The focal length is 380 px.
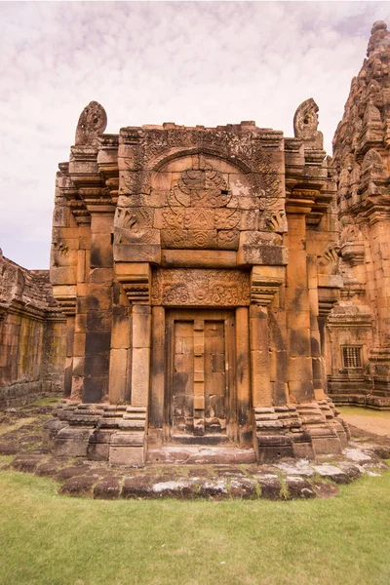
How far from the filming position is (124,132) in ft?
19.1

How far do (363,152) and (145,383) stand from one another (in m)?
15.2

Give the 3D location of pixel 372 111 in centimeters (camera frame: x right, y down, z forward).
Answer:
(762, -774, 1609)

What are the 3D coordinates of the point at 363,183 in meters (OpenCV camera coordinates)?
(6.91, -4.47, 15.45)

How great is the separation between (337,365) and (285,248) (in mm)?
10830

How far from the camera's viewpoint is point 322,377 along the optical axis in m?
6.98

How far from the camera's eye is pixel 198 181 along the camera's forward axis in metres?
5.85

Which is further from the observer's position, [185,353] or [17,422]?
[17,422]

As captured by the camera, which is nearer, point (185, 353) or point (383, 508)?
point (383, 508)

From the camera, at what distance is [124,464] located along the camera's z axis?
5234 mm

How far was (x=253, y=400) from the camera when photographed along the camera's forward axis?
5.79m

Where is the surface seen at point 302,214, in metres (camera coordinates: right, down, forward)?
(1.98, -1.44, 6.90)

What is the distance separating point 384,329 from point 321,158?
10061 millimetres

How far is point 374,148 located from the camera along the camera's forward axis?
624 inches

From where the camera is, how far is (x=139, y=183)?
5.77 m

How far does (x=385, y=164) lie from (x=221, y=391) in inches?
553

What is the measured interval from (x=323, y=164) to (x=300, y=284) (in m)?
2.26

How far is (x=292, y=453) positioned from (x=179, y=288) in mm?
2966

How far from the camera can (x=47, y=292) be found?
15633 mm

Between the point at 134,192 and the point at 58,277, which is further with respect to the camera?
the point at 58,277

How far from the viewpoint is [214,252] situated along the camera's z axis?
5.93 meters

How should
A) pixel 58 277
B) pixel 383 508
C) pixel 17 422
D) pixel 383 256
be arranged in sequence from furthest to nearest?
1. pixel 383 256
2. pixel 17 422
3. pixel 58 277
4. pixel 383 508

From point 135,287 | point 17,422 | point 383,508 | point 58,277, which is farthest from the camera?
point 17,422
